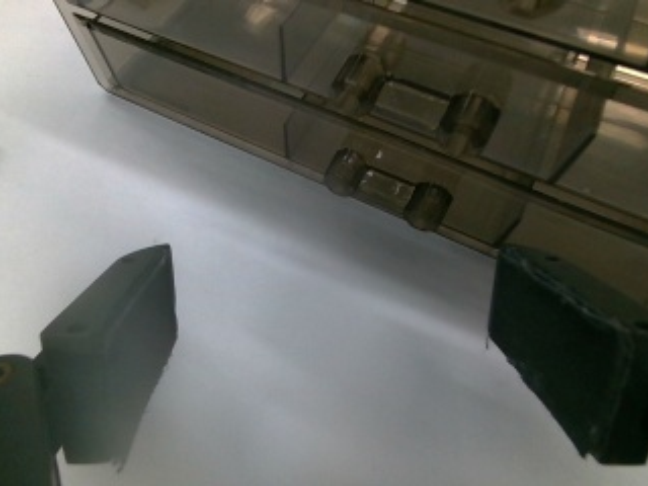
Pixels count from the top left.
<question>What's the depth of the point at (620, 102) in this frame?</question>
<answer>Close to 8.4cm.</answer>
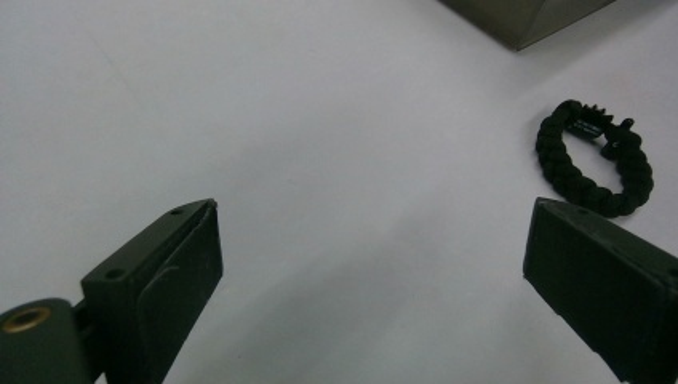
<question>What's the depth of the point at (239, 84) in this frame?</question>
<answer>Close to 18.8cm.</answer>
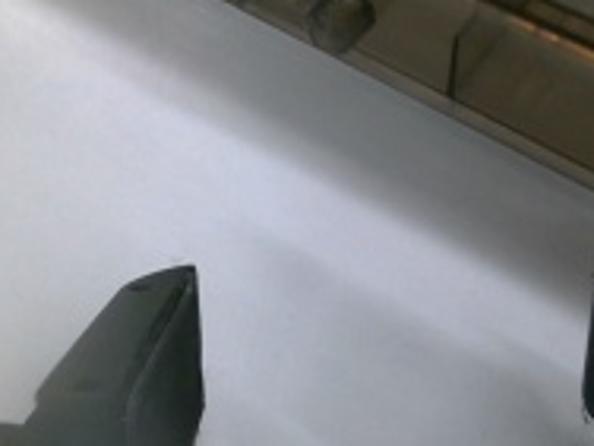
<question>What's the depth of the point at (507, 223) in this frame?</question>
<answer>Close to 13.2cm.</answer>
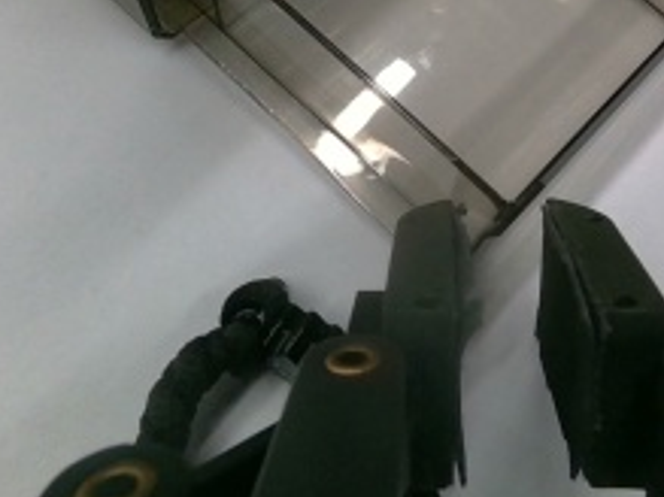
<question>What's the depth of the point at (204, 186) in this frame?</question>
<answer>Close to 12.4cm.</answer>
